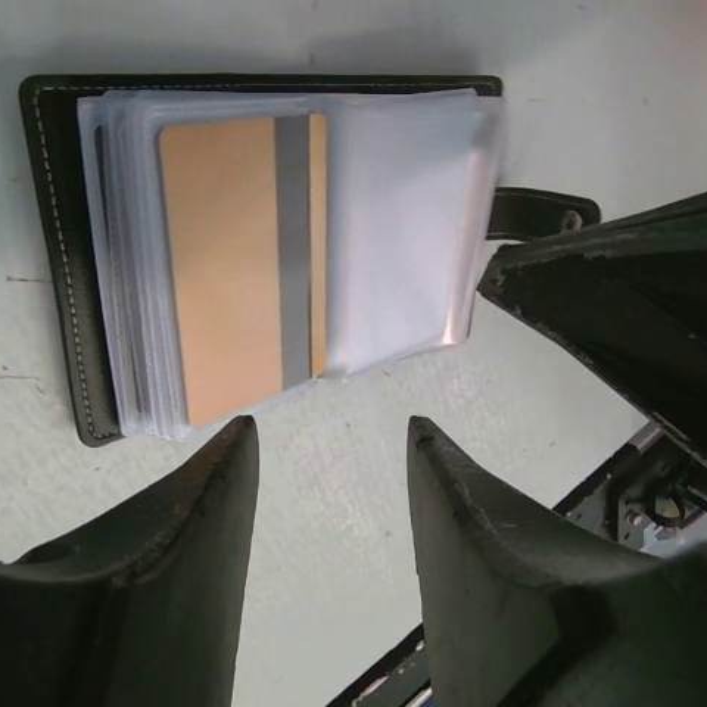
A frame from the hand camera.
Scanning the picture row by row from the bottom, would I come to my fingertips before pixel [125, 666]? no
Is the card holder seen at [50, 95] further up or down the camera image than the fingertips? up
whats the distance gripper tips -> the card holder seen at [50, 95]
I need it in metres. 0.105 m
